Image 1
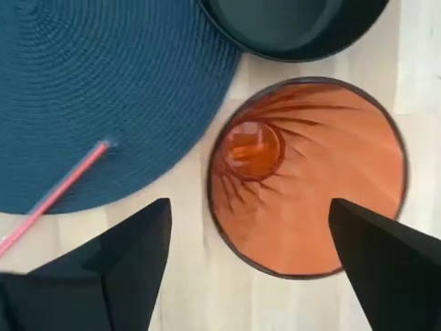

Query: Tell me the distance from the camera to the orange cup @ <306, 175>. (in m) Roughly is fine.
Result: About 0.31 m
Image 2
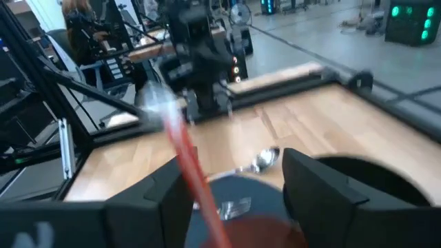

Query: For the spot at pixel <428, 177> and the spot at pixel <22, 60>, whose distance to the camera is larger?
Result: The spot at pixel <22, 60>
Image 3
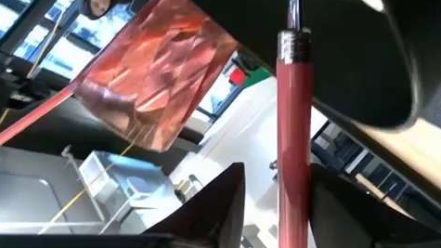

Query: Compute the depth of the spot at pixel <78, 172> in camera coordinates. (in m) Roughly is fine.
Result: About 3.91 m
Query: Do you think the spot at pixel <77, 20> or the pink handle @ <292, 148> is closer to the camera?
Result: The pink handle @ <292, 148>
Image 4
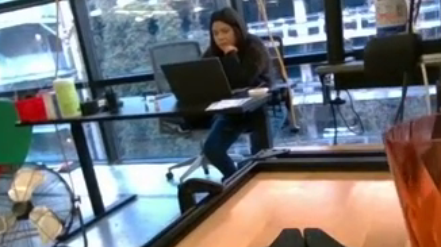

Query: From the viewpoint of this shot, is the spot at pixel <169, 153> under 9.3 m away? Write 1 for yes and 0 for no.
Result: 1
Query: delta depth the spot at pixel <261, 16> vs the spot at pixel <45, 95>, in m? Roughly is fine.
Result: About 0.87 m
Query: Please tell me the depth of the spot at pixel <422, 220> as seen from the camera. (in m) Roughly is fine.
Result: About 0.34 m
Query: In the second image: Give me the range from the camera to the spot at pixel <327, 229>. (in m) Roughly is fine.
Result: About 0.07 m
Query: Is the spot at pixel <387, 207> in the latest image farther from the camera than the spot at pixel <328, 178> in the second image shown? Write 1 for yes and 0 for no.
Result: 1
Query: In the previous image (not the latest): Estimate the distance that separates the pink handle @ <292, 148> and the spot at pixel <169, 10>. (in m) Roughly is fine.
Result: About 0.16 m
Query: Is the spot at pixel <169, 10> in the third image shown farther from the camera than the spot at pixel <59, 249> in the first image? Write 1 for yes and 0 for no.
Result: 0
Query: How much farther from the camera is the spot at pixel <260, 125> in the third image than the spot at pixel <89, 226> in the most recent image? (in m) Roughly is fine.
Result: 1.93 m
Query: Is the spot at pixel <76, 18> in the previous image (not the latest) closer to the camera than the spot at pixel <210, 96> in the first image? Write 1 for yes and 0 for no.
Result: 0
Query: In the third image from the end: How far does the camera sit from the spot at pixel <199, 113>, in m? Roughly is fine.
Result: About 0.60 m
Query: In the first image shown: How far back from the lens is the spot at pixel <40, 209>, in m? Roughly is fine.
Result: About 0.28 m
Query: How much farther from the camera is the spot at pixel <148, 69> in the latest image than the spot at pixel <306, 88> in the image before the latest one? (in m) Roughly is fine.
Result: 3.75 m
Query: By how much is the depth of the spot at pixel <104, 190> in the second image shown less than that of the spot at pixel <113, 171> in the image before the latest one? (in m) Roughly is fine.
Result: 3.30 m
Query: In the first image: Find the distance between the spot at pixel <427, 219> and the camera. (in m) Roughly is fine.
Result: About 0.34 m
